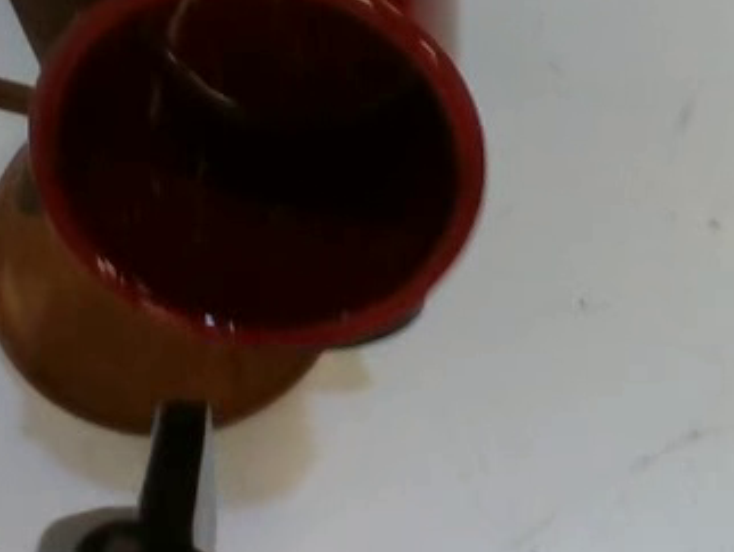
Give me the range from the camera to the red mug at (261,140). 377 millimeters
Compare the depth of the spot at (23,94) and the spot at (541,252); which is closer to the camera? the spot at (23,94)
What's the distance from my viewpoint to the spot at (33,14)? 327 millimeters
